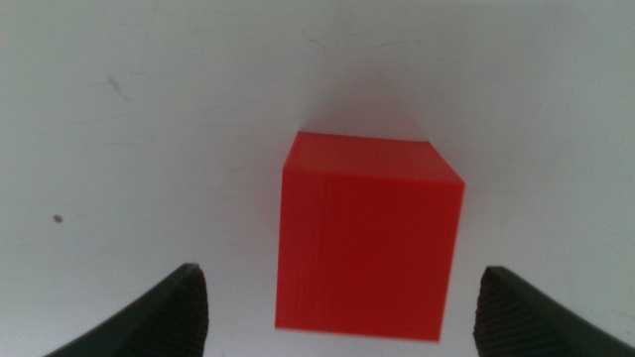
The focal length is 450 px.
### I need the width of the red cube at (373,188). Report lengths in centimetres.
4.7 centimetres

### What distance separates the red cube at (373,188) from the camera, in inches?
4.6 inches

